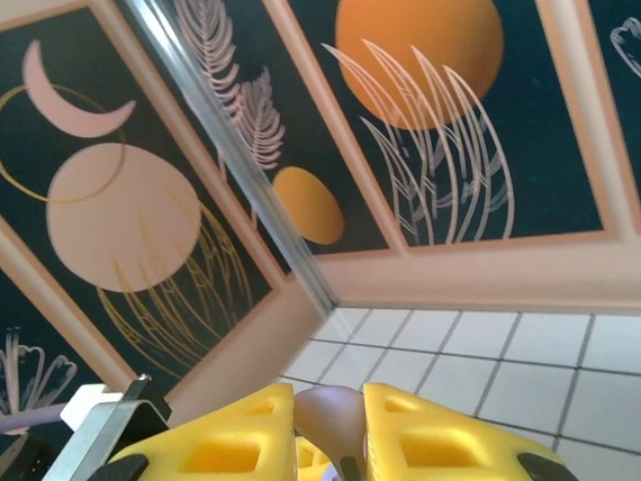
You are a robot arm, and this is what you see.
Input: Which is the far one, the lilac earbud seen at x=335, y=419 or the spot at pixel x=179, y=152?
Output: The spot at pixel x=179, y=152.
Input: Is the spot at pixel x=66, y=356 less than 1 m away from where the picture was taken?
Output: Yes.
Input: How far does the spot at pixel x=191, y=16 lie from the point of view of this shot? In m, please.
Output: 0.770 m.
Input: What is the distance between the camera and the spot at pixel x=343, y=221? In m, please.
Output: 0.853 m.
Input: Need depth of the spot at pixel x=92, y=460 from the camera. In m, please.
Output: 0.148 m.
